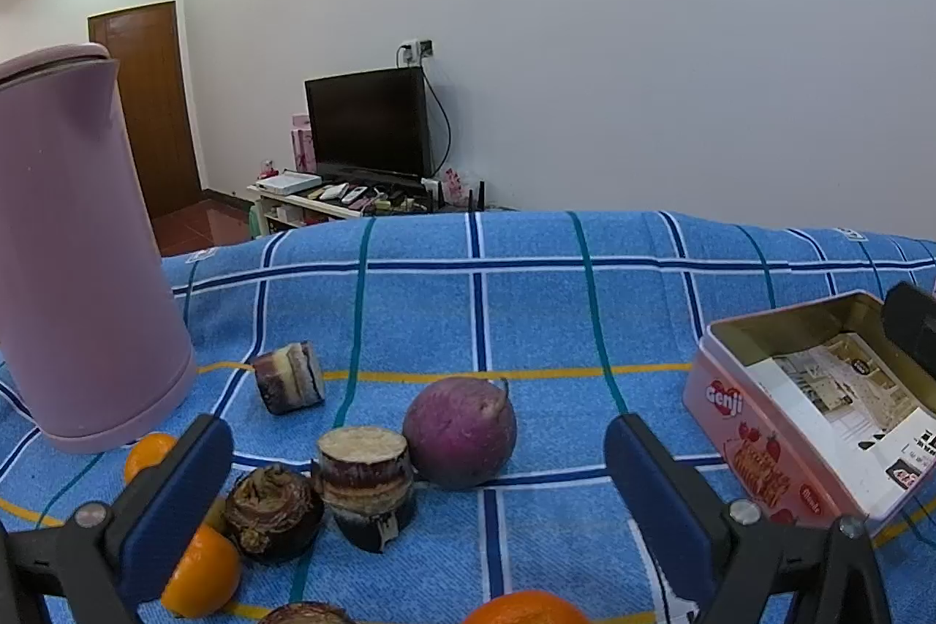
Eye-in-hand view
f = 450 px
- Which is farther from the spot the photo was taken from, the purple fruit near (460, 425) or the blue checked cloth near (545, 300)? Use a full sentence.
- Of the two, the purple fruit near (460, 425) and the blue checked cloth near (545, 300), the farther is the blue checked cloth.
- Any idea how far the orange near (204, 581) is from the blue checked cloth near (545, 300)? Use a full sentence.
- The segment joining the orange near (204, 581) and the blue checked cloth near (545, 300) has a length of 9.9 in.
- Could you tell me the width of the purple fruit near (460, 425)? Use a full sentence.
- To fit around the purple fruit near (460, 425), the fingers should spread 1.9 in.
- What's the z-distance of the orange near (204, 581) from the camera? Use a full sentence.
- From the viewpoint of this photo, the orange near (204, 581) is 5.0 in away.
